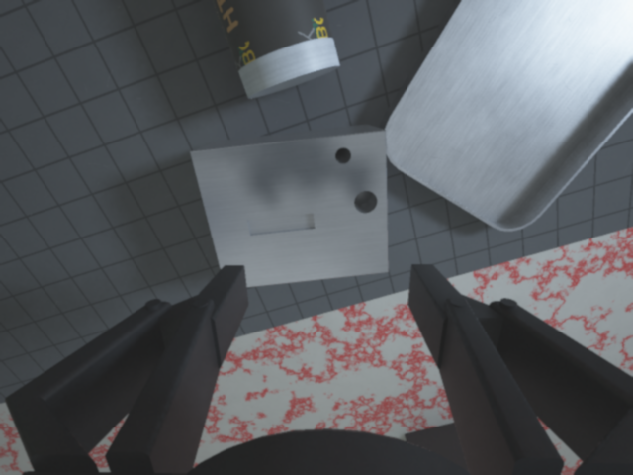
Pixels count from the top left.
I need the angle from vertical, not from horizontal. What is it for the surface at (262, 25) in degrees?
78 deg
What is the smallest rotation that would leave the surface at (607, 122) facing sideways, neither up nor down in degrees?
0 deg
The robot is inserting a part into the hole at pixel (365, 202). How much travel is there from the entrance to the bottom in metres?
0.02 m
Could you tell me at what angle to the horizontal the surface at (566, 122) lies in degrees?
0 deg
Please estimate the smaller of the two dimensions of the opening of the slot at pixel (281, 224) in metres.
0.01 m
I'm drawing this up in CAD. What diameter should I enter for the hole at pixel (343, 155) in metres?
0.01 m
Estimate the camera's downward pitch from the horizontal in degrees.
67 deg
